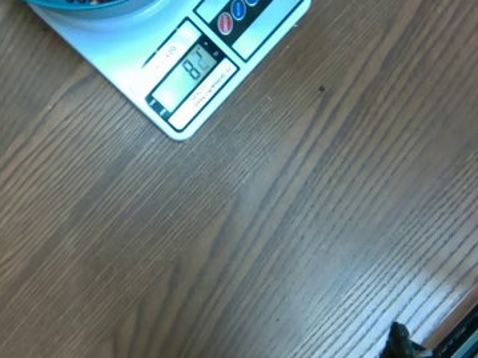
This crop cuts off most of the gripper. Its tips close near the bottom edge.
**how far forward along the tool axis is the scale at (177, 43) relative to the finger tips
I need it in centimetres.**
I'd say 27 centimetres.

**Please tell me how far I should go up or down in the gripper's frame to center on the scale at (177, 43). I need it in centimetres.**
Move the gripper 4 centimetres up.

